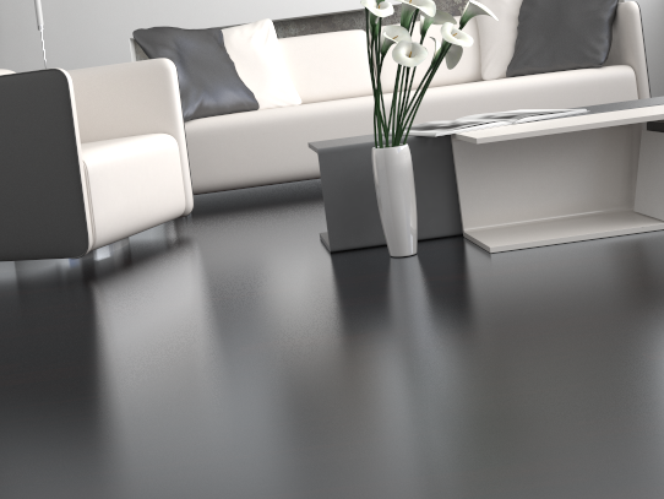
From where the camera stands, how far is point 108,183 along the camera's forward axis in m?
3.53

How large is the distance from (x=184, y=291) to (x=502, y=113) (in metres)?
1.24

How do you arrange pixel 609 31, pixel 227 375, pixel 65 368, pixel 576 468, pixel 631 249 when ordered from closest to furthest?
pixel 576 468 → pixel 227 375 → pixel 65 368 → pixel 631 249 → pixel 609 31

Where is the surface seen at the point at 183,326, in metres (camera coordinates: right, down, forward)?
(-0.35, 0.18, 2.57)

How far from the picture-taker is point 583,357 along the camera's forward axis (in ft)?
6.58

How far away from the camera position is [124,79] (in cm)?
404

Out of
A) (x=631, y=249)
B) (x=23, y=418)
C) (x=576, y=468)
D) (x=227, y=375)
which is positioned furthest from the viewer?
(x=631, y=249)

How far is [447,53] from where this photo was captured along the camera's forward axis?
3.07m

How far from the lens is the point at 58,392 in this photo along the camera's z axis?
7.03ft

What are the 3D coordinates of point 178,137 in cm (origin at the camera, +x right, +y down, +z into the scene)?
(-58, -42, 403)

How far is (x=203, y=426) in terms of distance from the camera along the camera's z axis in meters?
1.86

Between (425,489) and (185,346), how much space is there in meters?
0.99

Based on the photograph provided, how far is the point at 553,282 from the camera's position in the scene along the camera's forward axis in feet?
8.51

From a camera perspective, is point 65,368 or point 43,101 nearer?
point 65,368

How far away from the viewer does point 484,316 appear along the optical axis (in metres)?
2.36

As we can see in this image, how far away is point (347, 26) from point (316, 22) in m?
0.21

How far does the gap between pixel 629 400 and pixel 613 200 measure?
1648mm

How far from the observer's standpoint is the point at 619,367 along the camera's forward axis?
6.33 feet

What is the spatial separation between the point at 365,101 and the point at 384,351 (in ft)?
8.87

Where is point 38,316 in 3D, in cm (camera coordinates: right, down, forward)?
(-78, 18, 286)

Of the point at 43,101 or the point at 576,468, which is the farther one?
the point at 43,101

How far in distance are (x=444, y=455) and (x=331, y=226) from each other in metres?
1.69

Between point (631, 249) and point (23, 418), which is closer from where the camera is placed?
point (23, 418)
